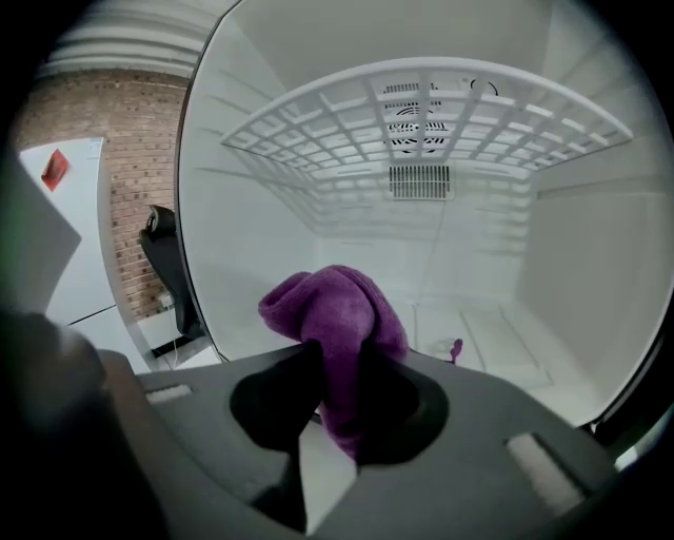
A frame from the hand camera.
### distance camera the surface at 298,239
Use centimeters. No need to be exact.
around 24 cm

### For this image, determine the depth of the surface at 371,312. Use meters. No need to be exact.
around 0.09 m

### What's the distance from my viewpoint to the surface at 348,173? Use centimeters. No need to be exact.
around 24 cm

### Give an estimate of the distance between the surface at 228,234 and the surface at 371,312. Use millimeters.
around 151 mm

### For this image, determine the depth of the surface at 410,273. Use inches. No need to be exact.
around 9 in

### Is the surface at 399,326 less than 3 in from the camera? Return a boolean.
false

